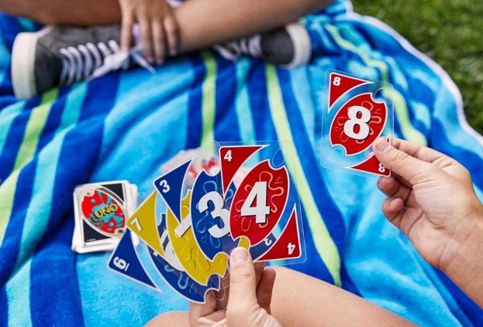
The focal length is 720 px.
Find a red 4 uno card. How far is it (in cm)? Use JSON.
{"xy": [263, 201], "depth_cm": 52.7}
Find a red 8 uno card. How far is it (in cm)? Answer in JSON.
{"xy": [354, 123], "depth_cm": 57.4}
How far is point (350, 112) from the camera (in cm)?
57.4
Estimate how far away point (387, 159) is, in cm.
54.5
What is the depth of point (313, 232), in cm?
62.5
